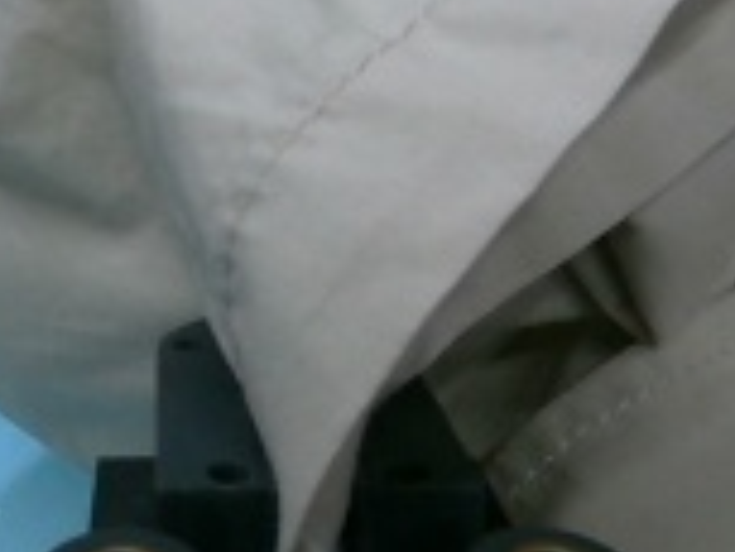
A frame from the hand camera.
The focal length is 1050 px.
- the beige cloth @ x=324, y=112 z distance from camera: 87 millimeters
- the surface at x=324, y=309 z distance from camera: 82 millimeters
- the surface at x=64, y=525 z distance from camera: 270 millimeters
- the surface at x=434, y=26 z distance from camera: 89 millimeters
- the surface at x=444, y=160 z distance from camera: 84 millimeters
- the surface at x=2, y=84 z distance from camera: 105 millimeters
